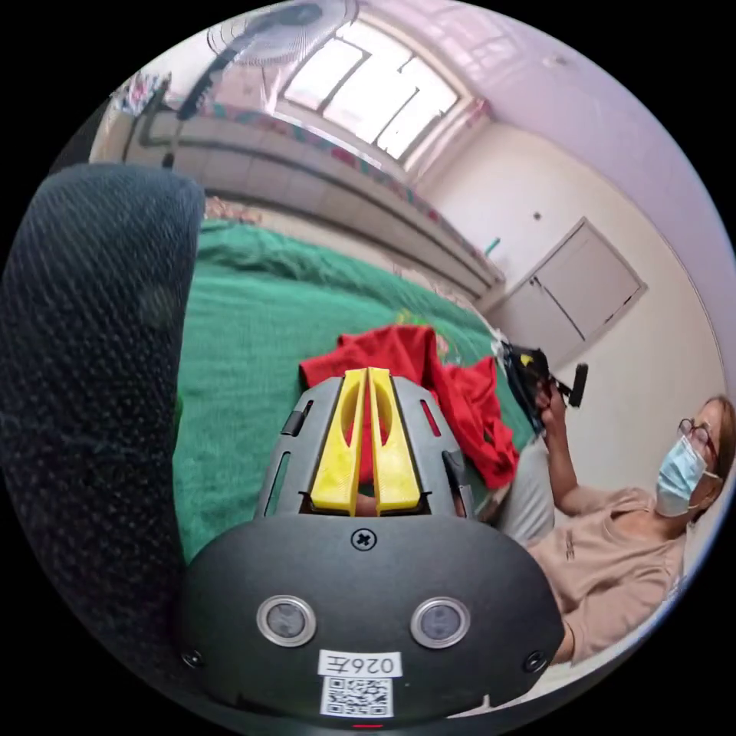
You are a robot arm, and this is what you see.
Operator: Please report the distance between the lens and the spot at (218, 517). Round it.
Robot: 20cm
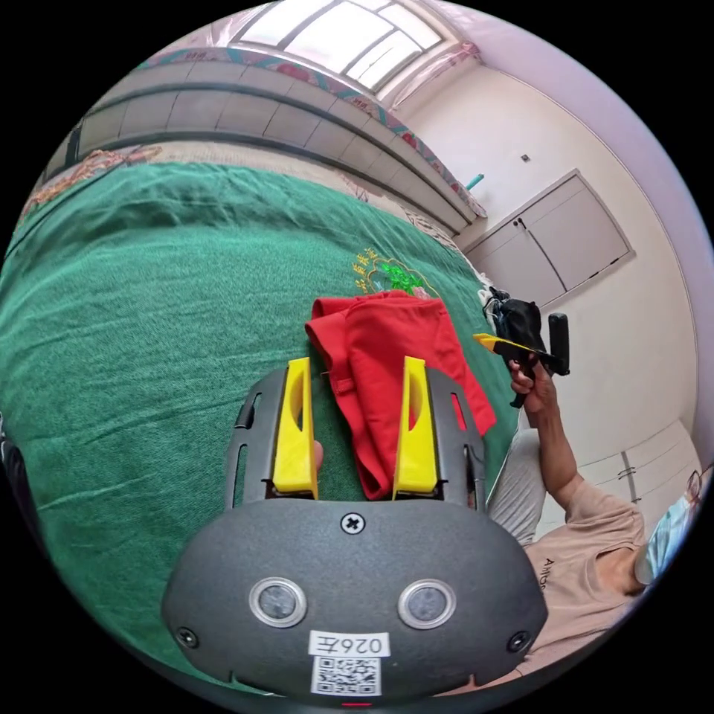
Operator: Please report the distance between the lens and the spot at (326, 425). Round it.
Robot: 25cm
